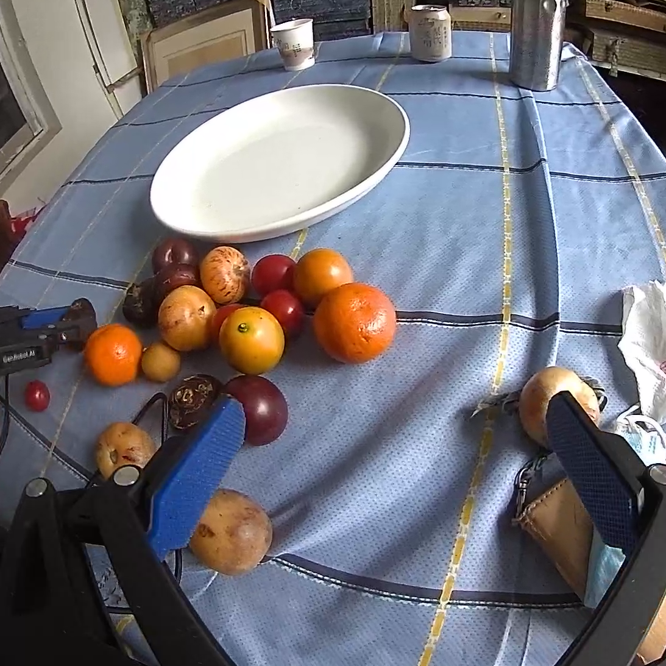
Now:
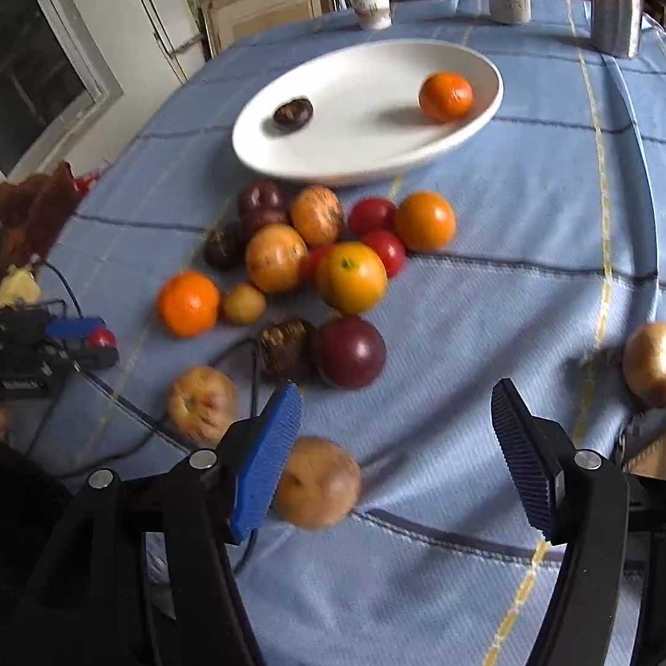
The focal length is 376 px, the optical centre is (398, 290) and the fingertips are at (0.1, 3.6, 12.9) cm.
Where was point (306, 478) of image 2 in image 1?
[217, 529]
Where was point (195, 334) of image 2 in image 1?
[117, 388]
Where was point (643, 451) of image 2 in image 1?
[544, 494]
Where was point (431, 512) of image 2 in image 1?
[340, 557]
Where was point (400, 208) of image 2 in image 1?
[299, 266]
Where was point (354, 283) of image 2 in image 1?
[251, 346]
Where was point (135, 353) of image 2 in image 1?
[67, 404]
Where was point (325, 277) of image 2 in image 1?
[225, 341]
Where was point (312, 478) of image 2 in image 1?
[222, 528]
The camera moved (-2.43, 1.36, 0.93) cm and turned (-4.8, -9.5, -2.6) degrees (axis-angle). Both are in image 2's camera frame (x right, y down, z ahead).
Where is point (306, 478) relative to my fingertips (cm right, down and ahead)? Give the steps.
Match in image 1: (217, 529)
Lens distortion: too large to triangulate
Estimated depth ≈ 14.3 cm
Right of the camera ≈ -3.9 cm
Down from the camera ≈ 8.0 cm
Offset = (right, down, depth) − fingertips = (-3.9, 8.0, 14.3) − (0.1, 3.6, 12.9) = (-4.0, 4.4, 1.4) cm
Would closing now pinch that exact spot? no
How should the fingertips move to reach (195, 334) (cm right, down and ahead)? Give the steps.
Match in image 1: (117, 388)
Lens distortion: too large to triangulate
Estimated depth ≈ 22.5 cm
Right of the camera ≈ -13.6 cm
Down from the camera ≈ 2.9 cm
Offset = (right, down, depth) − fingertips = (-13.6, 2.9, 22.5) − (0.1, 3.6, 12.9) = (-13.7, -0.7, 9.6) cm
Would closing now pinch that exact spot? no
